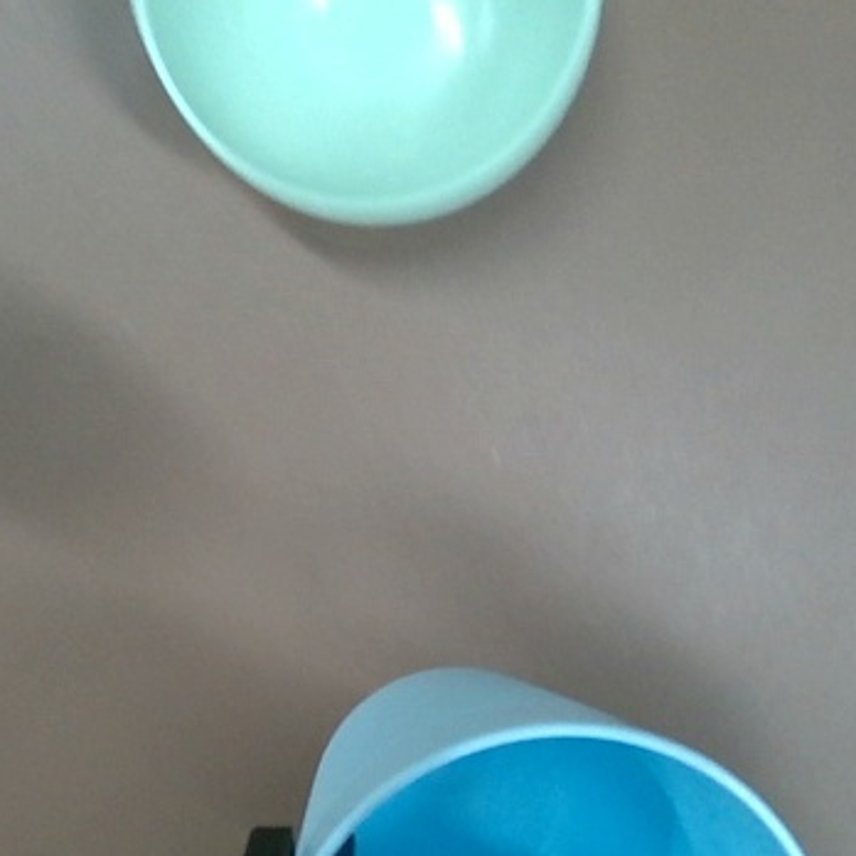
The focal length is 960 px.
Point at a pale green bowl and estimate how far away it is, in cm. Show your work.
Position in the image: (377, 92)
Edges: (170, 91), (574, 91)
Apparent span = 574 − 170 = 404 px
Real span ≈ 11.8 cm
Distance = focal length × real span ÷ apparent span = 960 × 11.8 ÷ 404 = 28.0 cm
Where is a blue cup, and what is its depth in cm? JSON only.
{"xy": [535, 830], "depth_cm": 21.4}
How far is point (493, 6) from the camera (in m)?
0.299
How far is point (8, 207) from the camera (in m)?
0.323
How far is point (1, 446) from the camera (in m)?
0.345
